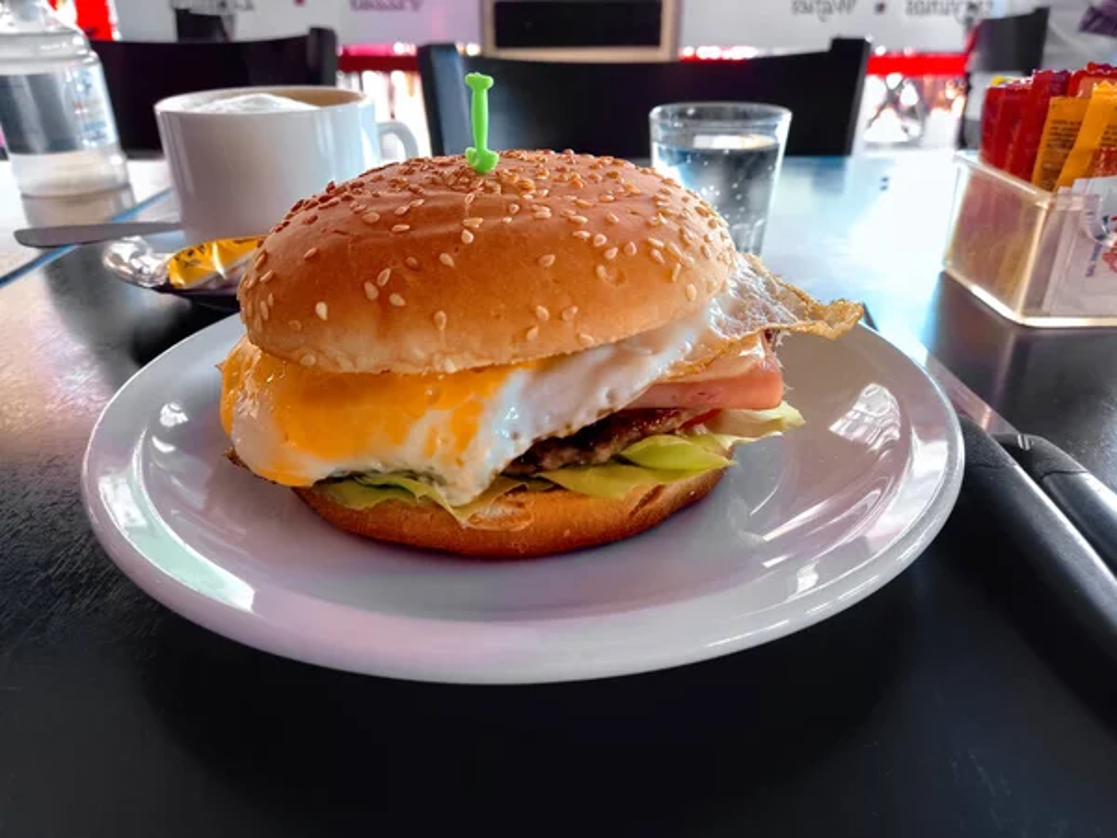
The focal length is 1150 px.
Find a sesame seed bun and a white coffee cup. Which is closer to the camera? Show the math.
Sesame seed bun: pixel (481, 263), depth ~ 28.3 cm
White coffee cup: pixel (265, 153), depth ~ 46.8 cm
Compare the depths: 28.3 < 46.8
Closer: sesame seed bun
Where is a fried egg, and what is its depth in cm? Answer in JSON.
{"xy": [473, 401], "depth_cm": 28.6}
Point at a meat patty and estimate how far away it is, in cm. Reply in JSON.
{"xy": [600, 440], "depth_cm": 29.9}
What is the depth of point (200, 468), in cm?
32.2
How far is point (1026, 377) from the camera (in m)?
0.408
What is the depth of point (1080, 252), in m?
0.430
